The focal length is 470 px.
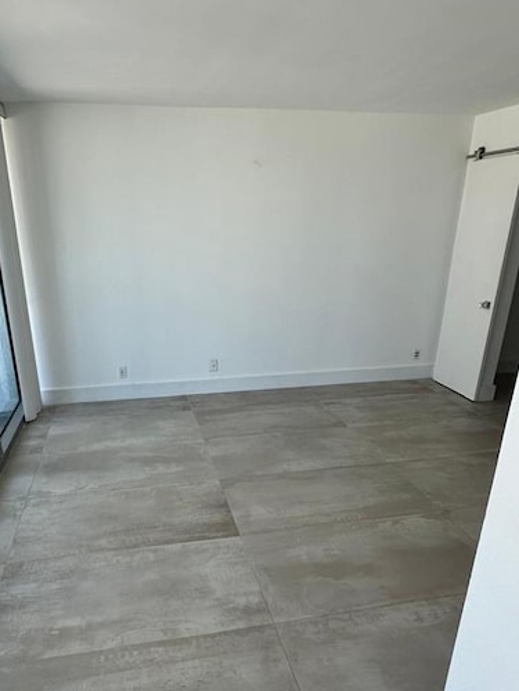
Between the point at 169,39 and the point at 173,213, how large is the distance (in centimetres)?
177

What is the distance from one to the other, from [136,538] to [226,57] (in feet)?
8.81

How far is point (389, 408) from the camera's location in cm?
447

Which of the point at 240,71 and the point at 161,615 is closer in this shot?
the point at 161,615

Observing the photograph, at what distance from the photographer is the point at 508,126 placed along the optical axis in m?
4.39

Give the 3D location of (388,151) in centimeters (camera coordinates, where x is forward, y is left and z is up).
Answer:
(461, -111, 170)

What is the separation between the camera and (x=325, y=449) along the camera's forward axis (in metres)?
3.60

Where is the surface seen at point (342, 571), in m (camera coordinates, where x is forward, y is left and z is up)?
(2.29, -0.40, -1.14)

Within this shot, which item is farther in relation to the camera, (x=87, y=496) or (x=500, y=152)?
(x=500, y=152)

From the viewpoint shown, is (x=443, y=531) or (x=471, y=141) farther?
(x=471, y=141)

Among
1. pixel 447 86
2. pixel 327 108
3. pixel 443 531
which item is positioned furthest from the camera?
pixel 327 108

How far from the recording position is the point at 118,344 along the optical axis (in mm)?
4285

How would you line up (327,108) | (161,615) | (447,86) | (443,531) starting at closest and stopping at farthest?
(161,615), (443,531), (447,86), (327,108)

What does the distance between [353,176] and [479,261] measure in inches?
54.6

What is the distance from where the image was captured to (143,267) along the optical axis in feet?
13.7

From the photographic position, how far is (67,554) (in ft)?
7.43

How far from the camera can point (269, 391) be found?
15.6 ft

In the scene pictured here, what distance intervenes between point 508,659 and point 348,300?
4148mm

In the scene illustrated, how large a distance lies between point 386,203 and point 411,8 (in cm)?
256

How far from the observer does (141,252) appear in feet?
13.6

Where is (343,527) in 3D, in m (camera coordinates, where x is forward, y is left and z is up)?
(2.66, -0.47, -1.06)

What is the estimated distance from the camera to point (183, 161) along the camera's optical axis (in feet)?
13.5

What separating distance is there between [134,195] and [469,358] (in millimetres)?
3427
